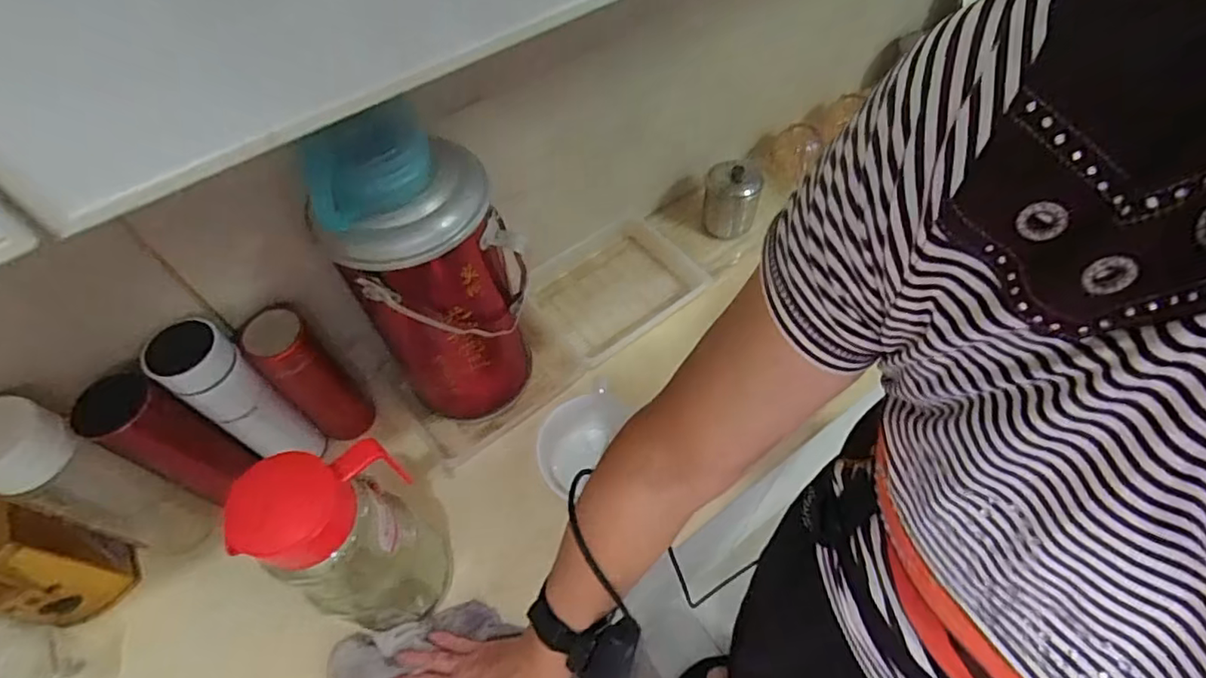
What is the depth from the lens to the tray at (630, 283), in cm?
81.3
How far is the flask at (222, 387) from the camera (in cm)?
59.7
